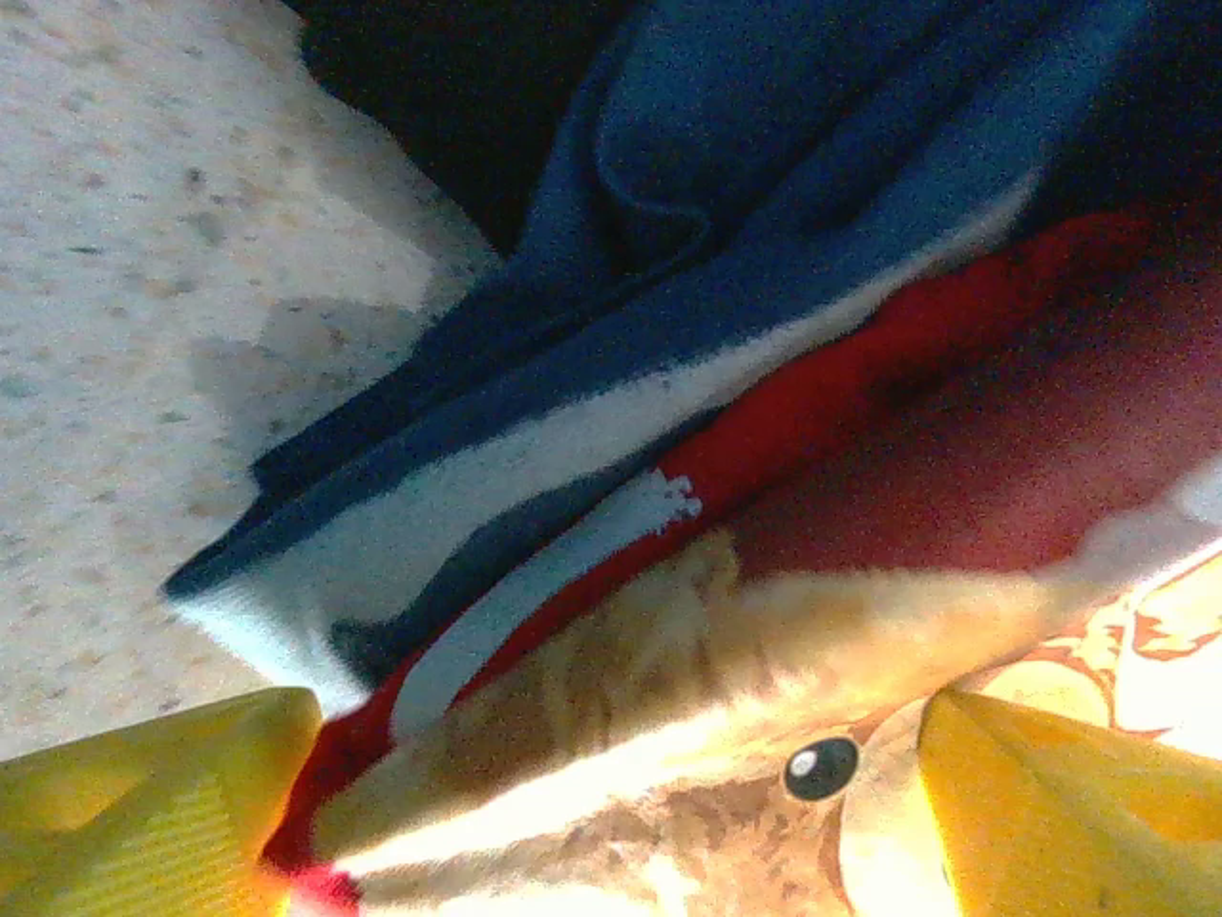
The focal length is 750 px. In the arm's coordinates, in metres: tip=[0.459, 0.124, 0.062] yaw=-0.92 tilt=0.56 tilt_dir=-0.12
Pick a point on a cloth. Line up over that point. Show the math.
Cloth: at (739, 195)
Where the gripper would land: (621, 730)
Gap right in the image ≈ 0.014 m
Gap up in the image ≈ 0.065 m
Image right, in the arm's axes = (cos(yaw), sin(yaw)) = (cos(-0.92), sin(-0.92)) = (0.606, -0.796)
Image up, in the arm's axes = (-sin(yaw), cos(yaw)) = (0.796, 0.606)
Move = gap right × image right + gap up × image up = 0.014 × (0.606, -0.796) + 0.065 × (0.796, 0.606) = (0.060, 0.028) m
Target = tip + move = (0.459, 0.124) + (0.060, 0.028) = (0.519, 0.152) m
Distance to move = √(0.060² + 0.028²) = 0.066 m
Lined up already (within 0.02 m)? 0.066 ≥ 0.02, so no
